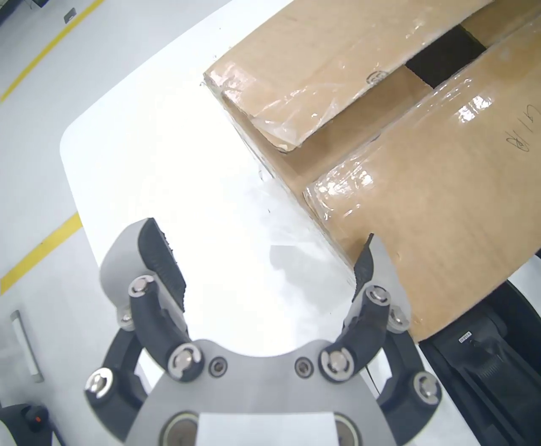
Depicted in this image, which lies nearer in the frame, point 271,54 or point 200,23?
point 271,54

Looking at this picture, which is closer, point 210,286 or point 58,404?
point 210,286

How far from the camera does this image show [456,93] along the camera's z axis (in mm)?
120

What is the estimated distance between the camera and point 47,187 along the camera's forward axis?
1186 mm

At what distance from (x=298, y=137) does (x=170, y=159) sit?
28.9 centimetres

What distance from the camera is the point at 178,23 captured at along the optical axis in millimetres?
1115

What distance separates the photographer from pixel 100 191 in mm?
360

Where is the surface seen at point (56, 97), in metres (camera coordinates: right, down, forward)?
(-1.413, -0.877, 1.237)

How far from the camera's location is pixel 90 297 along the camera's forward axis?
1.074 meters

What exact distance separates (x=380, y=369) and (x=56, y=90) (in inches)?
86.26

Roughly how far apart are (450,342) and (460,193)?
0.706 m

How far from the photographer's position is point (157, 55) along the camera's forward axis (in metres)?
0.359

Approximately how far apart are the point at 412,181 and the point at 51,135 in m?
1.929

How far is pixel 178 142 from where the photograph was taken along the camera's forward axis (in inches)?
13.30

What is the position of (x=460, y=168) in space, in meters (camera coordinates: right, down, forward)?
(0.125, -0.036, 0.119)

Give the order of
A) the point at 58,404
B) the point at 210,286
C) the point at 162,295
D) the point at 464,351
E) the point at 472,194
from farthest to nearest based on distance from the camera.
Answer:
the point at 58,404, the point at 464,351, the point at 210,286, the point at 472,194, the point at 162,295

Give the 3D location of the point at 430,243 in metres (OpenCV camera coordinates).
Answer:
(0.100, 0.010, 0.116)

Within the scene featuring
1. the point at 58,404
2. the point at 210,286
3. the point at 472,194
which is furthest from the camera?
the point at 58,404

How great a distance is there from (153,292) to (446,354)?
32.41 inches

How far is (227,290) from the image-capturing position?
0.306 m

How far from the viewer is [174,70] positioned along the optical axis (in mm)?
349

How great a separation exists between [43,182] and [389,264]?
1861 mm

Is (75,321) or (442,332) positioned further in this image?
(75,321)
